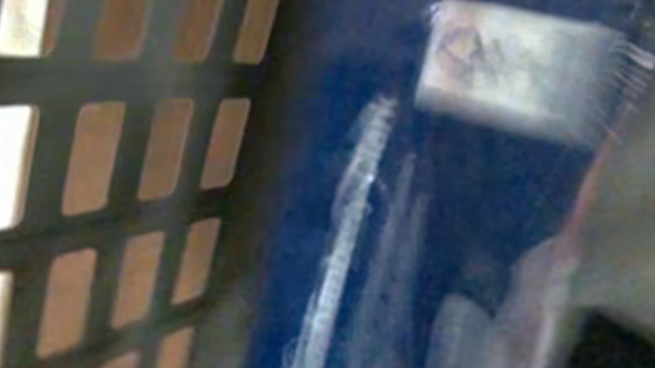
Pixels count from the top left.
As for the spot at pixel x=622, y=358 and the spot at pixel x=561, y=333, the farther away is the spot at pixel x=561, y=333.
